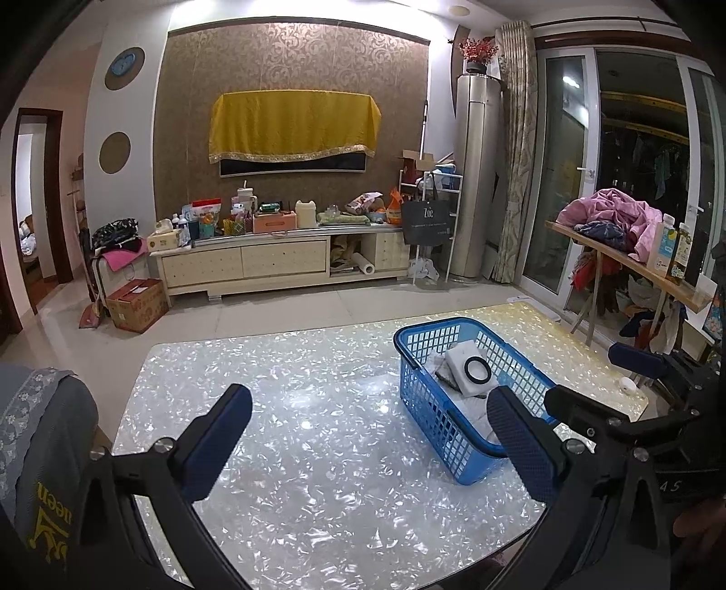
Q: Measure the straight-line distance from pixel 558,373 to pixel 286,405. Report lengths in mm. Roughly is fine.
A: approx. 591 mm
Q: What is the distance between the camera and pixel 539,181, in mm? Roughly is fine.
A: approx. 1747 mm
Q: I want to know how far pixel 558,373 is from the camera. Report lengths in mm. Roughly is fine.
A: approx. 524 mm
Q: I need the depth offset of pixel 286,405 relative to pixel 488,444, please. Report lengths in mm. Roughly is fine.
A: approx. 197 mm
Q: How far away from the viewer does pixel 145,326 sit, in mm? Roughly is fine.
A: approx. 1214 mm
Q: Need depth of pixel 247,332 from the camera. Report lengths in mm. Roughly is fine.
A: approx. 1324 mm
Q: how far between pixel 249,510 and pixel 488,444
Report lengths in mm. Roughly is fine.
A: approx. 305 mm
